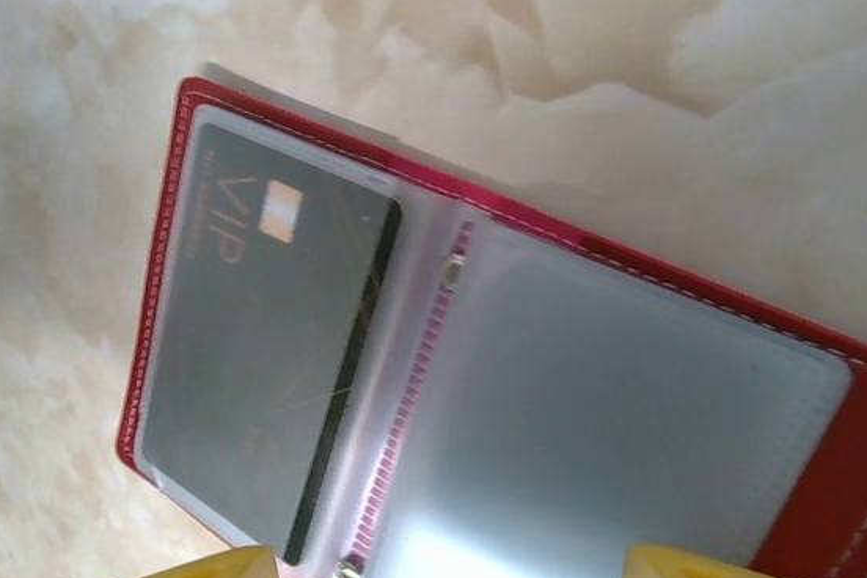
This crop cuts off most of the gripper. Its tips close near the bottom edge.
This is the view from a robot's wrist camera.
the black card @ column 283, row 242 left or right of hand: left
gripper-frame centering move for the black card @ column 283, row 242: left: 0.034 m, then up: 0.036 m
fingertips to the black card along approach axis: 0.054 m
